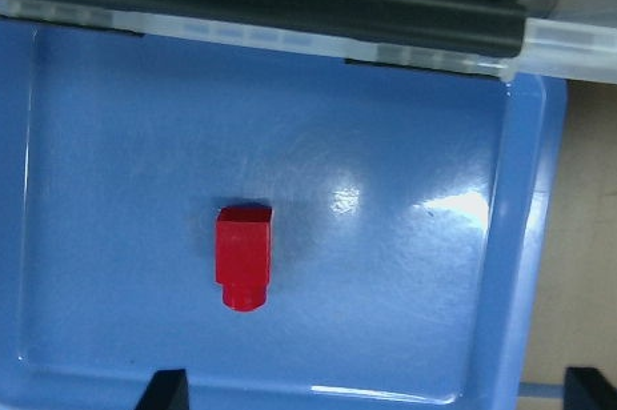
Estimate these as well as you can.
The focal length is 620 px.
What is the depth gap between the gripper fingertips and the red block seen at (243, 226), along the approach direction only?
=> ~7.5 in
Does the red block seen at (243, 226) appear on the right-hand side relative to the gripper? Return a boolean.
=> False
